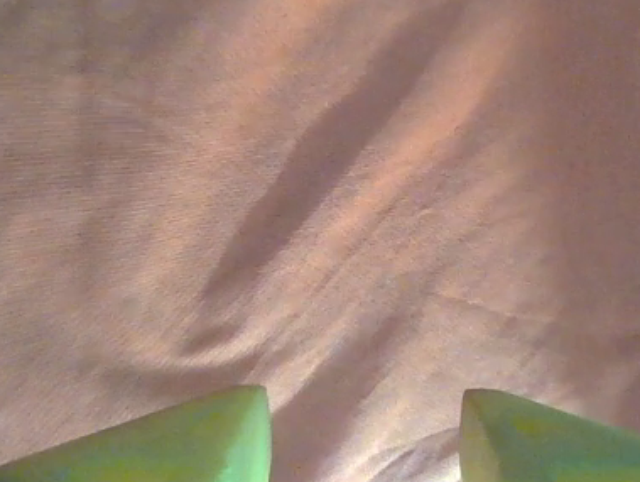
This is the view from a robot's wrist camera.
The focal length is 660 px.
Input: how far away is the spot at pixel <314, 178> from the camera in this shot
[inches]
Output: 7.0 inches
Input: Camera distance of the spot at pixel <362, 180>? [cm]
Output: 18.6 centimetres
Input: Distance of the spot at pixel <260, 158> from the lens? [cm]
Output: 16.6 centimetres
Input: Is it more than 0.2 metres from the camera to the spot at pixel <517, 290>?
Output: yes
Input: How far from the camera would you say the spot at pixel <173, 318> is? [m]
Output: 0.168 metres
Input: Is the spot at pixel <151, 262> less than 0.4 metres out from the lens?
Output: yes
